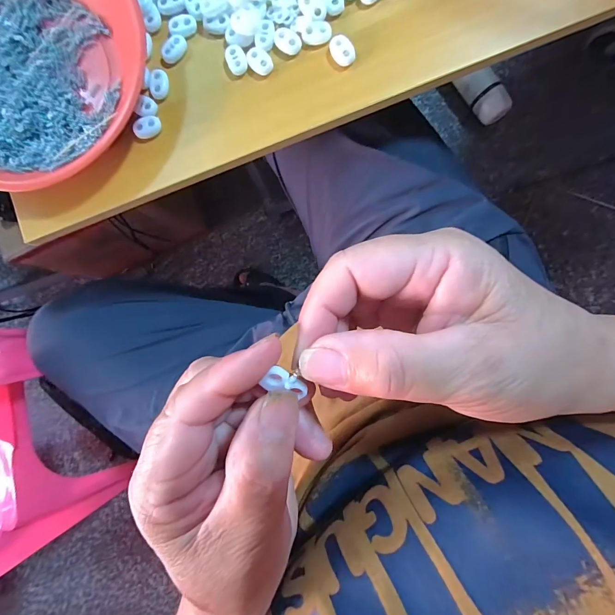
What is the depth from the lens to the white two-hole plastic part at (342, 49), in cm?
25.4
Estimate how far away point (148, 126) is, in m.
0.266
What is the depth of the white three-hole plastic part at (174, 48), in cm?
26.7
